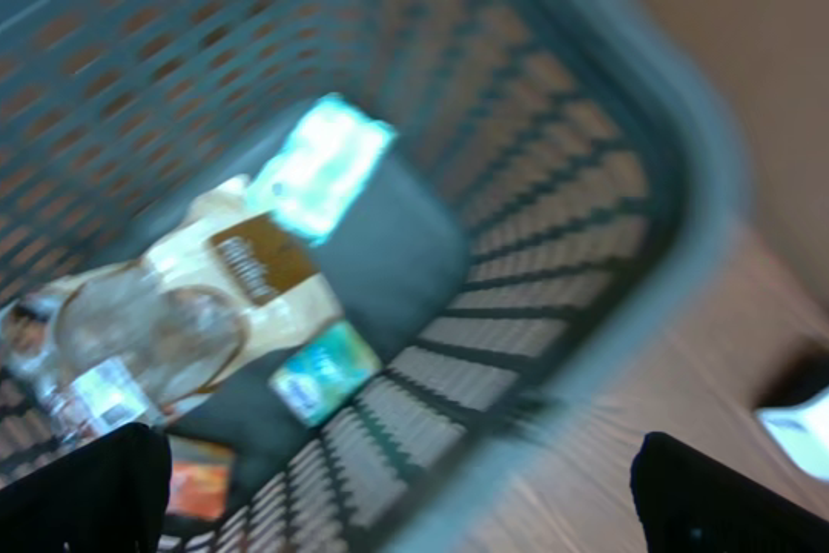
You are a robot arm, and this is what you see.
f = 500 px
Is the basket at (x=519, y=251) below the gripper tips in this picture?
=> No.
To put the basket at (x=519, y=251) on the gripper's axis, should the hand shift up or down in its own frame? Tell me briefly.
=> It's down.
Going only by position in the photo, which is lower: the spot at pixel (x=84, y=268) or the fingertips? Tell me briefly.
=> The fingertips are lower in the photo.
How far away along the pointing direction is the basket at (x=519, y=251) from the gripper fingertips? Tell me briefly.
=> I'd say 27.3 centimeters.
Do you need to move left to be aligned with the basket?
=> No.
